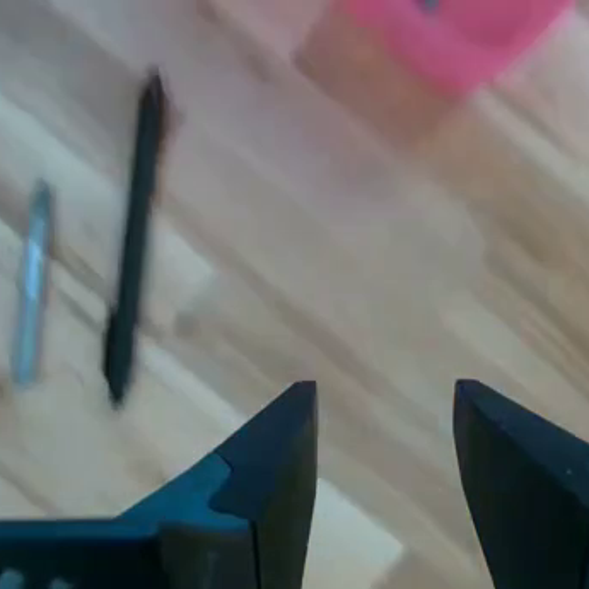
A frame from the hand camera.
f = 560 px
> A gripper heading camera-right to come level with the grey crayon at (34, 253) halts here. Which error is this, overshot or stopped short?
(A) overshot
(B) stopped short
A
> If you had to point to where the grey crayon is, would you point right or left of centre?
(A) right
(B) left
B
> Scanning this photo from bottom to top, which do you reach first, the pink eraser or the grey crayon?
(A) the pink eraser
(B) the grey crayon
B
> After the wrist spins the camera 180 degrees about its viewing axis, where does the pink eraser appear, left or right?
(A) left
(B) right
A
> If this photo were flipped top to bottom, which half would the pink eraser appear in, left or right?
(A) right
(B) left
A
